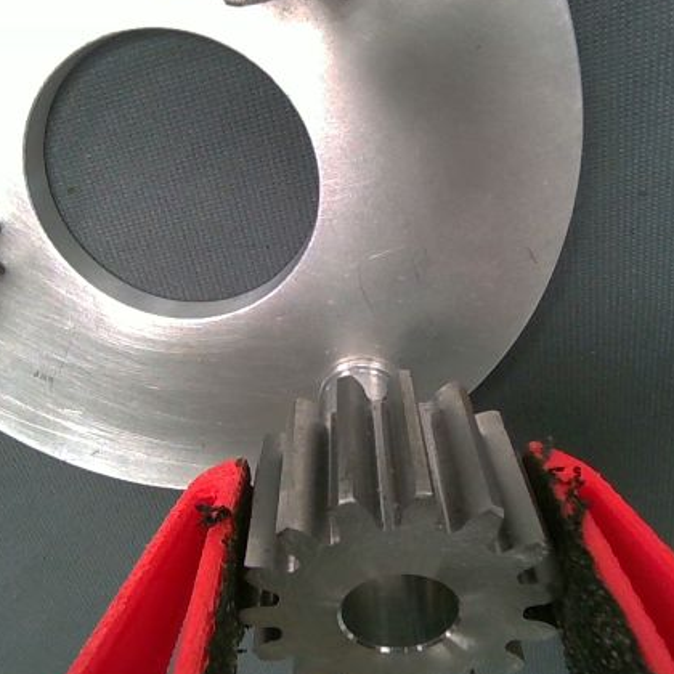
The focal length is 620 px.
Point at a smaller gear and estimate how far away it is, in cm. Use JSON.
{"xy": [397, 556], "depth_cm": 7.5}
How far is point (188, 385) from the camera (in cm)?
12.4
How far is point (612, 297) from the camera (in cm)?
12.1
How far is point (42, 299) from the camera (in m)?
0.116
